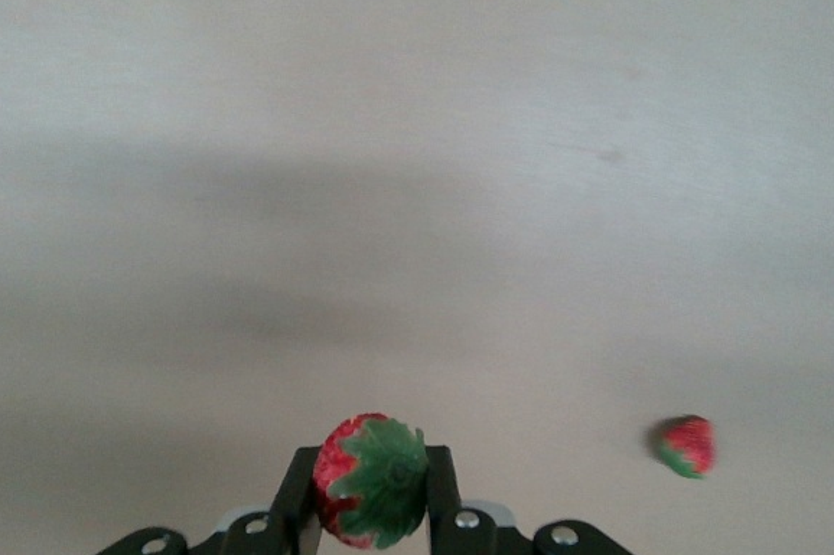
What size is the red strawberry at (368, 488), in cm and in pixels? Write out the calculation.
Physical size ≈ 3.3 cm
Endpoints: (365, 547), (374, 413)
Size in the image = √((374 − 365)² + (547 − 413)²) = 134 px
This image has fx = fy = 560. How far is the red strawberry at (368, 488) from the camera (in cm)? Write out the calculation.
Distance = focal length × physical size ÷ size in the image = 560 × 3.3 ÷ 134 = 13.8 cm
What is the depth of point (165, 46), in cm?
33.0
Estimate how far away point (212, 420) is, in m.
0.38
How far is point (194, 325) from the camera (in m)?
0.36
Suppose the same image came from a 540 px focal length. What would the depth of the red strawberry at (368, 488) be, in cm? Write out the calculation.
Distance = focal length × physical size ÷ size in the image = 540 × 3.3 ÷ 134 = 13.3 cm
